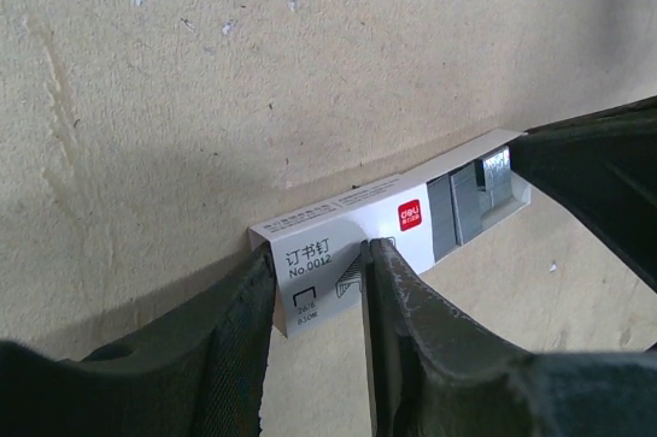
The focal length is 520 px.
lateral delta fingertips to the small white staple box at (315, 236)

3 millimetres left.

